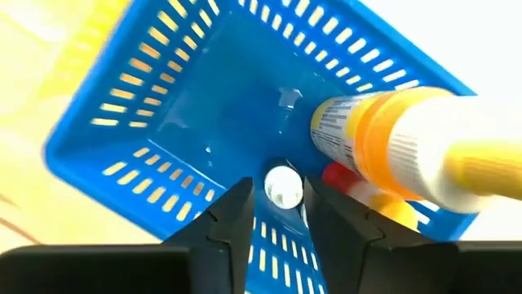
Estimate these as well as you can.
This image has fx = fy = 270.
to reach the yellow-and-white bottle near 383,151 the gripper should move how much each direction in its frame
A rough figure will do. Don't use digits.
=> twenty-six millimetres to the right, twenty-seven millimetres up, twenty-three millimetres back
How much more forward travel do the fingers need to be level with the small white ball near 283,187? A rough figure will do. Don't use digits.
=> nine millimetres
